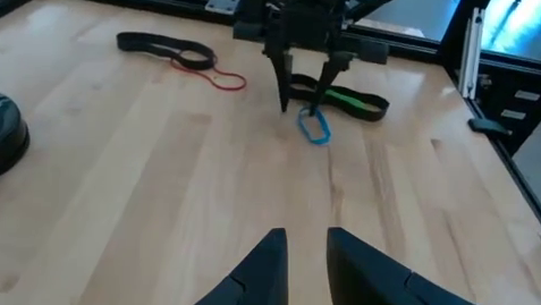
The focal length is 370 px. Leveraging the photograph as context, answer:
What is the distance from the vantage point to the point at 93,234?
0.290 metres

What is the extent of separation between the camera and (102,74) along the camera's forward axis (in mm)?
475

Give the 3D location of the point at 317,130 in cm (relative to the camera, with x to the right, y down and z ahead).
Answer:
(5.7, -2.6, 45.3)

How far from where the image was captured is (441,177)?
420 millimetres

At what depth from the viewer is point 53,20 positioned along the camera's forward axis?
57.1 centimetres

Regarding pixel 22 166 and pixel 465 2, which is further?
pixel 465 2

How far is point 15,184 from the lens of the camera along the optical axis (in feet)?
1.038

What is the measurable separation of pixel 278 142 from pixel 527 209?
0.939 feet

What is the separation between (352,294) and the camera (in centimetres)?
8.1

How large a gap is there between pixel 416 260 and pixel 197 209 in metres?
0.201

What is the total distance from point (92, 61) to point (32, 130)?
0.519 feet

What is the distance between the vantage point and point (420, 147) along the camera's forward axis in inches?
18.08

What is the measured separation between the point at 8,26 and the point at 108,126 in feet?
0.935

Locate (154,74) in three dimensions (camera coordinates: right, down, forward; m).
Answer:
(-0.154, -0.104, 0.495)

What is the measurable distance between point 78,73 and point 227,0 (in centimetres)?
32.3

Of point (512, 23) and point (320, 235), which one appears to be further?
point (512, 23)

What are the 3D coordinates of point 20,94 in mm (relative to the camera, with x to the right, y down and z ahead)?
(-282, -65, 416)

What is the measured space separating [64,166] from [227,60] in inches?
11.49

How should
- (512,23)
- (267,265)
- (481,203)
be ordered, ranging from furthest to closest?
(512,23), (481,203), (267,265)

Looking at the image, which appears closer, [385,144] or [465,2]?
[385,144]

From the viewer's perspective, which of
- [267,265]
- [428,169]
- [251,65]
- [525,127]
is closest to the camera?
[267,265]

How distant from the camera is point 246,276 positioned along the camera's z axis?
7.3cm

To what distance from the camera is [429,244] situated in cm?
33.8
